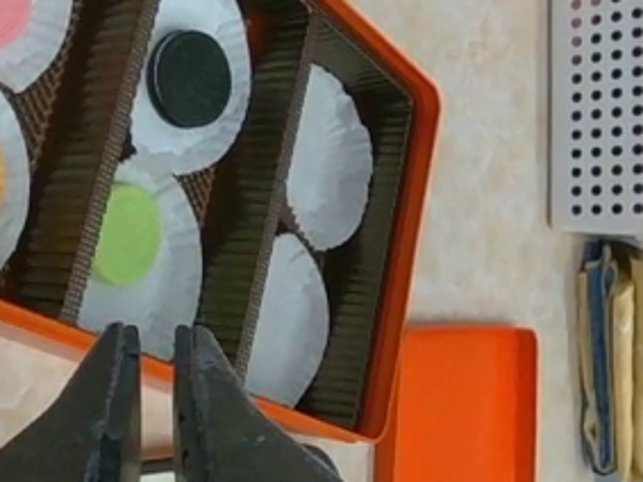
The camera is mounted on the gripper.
### What's the distance from my viewpoint to the surface at x=219, y=19 (mm)?
It's about 469 millimeters away.

### From this vantage point, how far off is the surface at x=635, y=167 (mm)?
Roughly 791 millimeters from the viewpoint.

### please estimate depth for the surface at x=319, y=139
Measure in mm.
Estimated at 538 millimeters.

### Where along the depth axis is the surface at x=42, y=385, counting from the camera (mm)?
Close to 111 millimeters.

### Is the surface at x=176, y=180 less than 1000 millimeters from the camera?
yes

